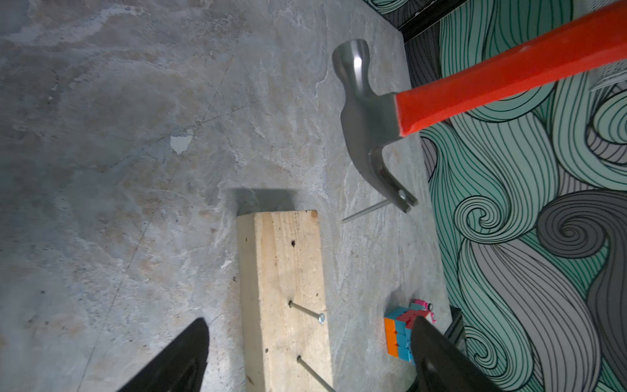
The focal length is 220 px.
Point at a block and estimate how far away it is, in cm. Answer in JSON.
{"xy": [277, 237], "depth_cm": 20.5}
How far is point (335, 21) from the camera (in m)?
0.37
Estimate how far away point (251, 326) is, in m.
0.20
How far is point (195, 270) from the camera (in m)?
0.19
